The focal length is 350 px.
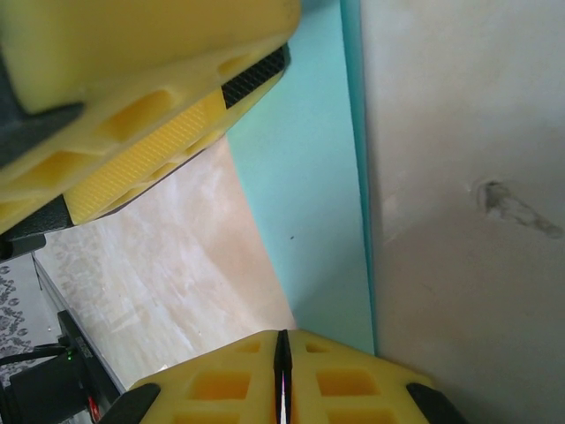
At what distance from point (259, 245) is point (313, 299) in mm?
22

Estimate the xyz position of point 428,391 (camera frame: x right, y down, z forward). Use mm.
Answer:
(25, 31, 60)

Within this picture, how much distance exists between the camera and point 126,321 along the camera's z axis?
0.23 metres

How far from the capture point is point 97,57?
29 millimetres

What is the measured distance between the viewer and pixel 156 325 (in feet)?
0.60

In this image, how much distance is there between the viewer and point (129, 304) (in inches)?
8.38

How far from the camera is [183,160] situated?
0.09 meters

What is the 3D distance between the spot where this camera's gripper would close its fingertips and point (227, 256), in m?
0.04

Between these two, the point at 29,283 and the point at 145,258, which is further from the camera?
the point at 29,283

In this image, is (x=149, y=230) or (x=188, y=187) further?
(x=149, y=230)

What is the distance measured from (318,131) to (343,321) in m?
0.04

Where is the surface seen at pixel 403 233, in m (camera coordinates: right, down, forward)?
(0.023, 0.003, 0.065)

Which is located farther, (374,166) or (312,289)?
(312,289)

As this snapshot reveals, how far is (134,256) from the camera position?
0.18m

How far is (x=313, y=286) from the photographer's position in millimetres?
86

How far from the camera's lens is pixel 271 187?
0.09 m

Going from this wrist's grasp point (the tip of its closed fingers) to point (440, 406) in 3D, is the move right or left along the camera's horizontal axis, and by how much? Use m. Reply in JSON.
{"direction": "right", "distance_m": 0.025}

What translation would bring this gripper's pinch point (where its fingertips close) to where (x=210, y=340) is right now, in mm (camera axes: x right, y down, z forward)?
(-29, 14, 44)

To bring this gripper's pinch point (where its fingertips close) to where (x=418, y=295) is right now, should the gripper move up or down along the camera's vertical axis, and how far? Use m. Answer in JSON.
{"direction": "up", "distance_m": 0.020}

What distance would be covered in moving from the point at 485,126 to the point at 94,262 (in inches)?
10.79

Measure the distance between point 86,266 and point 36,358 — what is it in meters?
0.16

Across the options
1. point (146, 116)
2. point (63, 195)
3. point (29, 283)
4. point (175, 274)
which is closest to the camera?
point (146, 116)

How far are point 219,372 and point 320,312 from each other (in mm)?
29

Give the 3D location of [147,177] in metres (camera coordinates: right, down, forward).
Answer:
(-0.032, -0.009, 0.081)

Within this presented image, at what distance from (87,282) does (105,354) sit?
2.76 inches

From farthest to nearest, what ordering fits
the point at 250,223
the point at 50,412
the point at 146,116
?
the point at 50,412, the point at 250,223, the point at 146,116

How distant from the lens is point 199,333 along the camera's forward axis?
14.4cm
